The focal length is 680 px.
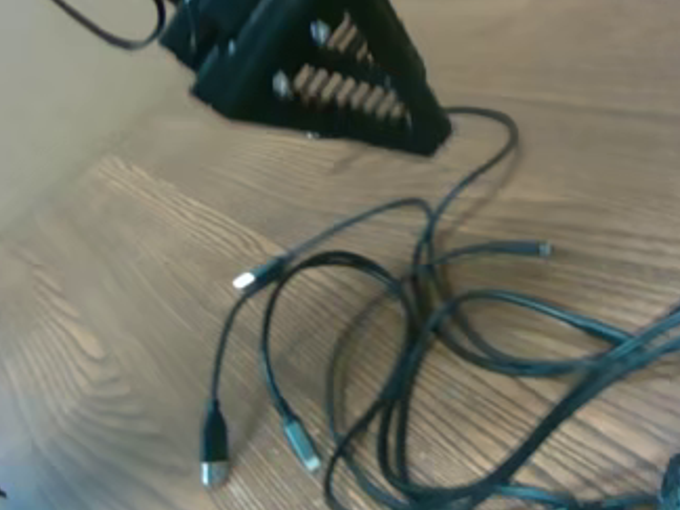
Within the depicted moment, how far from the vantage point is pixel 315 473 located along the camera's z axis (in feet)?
1.224

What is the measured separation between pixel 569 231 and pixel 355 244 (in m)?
0.160

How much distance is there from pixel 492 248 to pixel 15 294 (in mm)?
559

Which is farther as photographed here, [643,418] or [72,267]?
[72,267]

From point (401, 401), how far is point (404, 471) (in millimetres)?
43

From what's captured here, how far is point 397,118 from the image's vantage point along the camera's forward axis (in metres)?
0.238

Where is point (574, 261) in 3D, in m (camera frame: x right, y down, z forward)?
(0.135, 0.003, 0.394)

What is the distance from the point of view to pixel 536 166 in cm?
47.4

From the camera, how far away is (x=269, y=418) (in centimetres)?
42.1

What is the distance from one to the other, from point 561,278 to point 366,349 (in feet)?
0.406

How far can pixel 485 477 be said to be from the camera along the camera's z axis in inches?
12.66

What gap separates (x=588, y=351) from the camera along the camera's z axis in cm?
34.6

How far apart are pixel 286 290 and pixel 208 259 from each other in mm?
121

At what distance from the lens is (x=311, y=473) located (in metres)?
0.375

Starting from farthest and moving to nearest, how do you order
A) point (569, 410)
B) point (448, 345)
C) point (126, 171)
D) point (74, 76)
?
point (74, 76)
point (126, 171)
point (448, 345)
point (569, 410)

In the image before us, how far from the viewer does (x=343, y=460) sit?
37.1 centimetres

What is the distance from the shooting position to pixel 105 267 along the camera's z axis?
69.4 cm

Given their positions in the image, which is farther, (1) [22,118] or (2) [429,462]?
(1) [22,118]

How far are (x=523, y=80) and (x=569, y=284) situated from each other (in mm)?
243

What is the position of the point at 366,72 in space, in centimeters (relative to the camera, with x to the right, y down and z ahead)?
(0.9, -6.2, 23.1)

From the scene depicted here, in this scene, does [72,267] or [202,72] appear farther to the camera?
[72,267]

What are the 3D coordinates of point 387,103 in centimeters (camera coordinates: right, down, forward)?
(1.7, -5.3, 23.7)

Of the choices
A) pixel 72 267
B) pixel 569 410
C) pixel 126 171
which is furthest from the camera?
pixel 126 171
